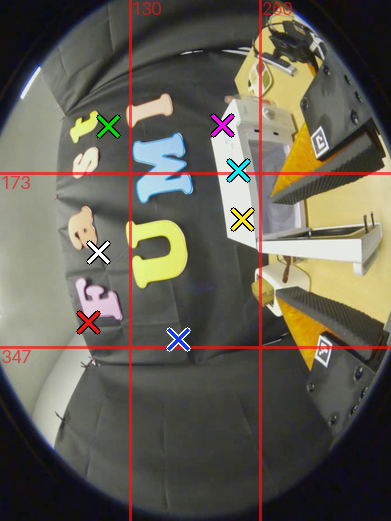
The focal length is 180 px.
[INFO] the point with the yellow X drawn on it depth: 55 centimetres
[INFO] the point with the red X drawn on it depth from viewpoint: 98 centimetres
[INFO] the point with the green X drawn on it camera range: 77 centimetres
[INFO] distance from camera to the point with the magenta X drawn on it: 48 centimetres
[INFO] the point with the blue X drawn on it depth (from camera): 92 centimetres
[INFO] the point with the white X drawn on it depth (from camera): 92 centimetres
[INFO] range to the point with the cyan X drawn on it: 47 centimetres
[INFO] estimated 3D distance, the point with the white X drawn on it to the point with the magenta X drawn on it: 96 centimetres
